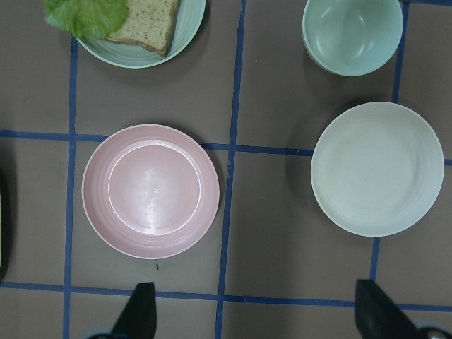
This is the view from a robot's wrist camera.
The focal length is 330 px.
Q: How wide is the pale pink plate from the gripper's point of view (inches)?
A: 8.0 inches.
